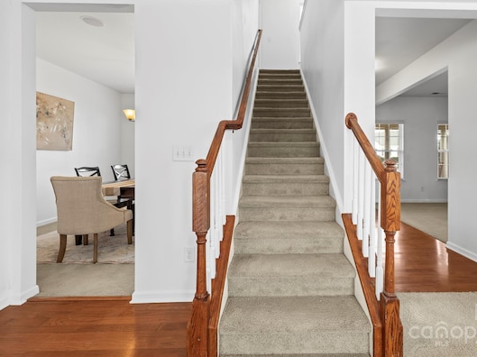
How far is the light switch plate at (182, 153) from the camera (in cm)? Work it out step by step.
Opposite edges: (172, 153), (192, 153)
Actual span ≈ 17.0 cm
Apparent span = 192 − 172 = 20 px
Focal length ≈ 290 px
Distance from the camera = focal length × actual span / apparent span = 290 × 17.0 / 20 = 246.5 cm
